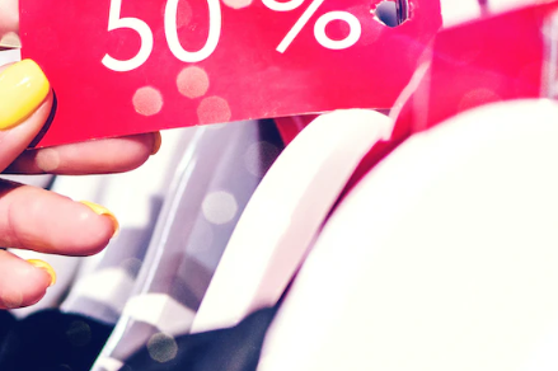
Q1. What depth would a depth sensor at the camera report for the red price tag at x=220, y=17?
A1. approximately 231 millimetres

